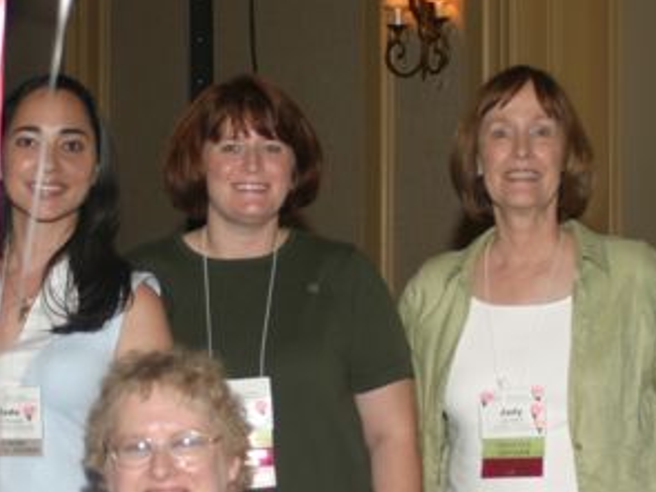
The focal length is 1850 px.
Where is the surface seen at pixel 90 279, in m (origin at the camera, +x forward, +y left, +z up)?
(3.00, 0.39, -0.05)

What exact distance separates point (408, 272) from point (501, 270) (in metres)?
3.58

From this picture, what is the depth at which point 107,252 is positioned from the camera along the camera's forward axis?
3.04 metres

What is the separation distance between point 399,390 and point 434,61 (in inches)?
141

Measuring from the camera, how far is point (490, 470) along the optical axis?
3088 millimetres

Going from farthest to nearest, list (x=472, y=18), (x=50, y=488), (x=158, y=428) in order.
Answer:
(x=472, y=18)
(x=50, y=488)
(x=158, y=428)

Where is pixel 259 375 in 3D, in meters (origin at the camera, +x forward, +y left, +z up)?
(3.06, 0.11, -0.21)

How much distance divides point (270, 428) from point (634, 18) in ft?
11.5

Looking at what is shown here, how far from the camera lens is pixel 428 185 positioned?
6624 mm

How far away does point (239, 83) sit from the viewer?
317 cm

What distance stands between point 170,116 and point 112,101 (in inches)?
23.6

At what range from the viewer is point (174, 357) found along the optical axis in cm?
229

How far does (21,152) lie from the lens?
305 centimetres

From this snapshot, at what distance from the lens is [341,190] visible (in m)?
7.13

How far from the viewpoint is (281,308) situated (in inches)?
123

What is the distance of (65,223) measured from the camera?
3.07 meters

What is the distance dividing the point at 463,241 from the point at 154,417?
419cm

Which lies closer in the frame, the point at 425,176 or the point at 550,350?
the point at 550,350

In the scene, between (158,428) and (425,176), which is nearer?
(158,428)

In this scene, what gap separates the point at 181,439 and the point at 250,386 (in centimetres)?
82

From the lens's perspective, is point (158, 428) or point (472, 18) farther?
point (472, 18)

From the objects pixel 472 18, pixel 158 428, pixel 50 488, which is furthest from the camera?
pixel 472 18

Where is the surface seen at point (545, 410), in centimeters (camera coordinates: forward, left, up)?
(307, -36, -27)
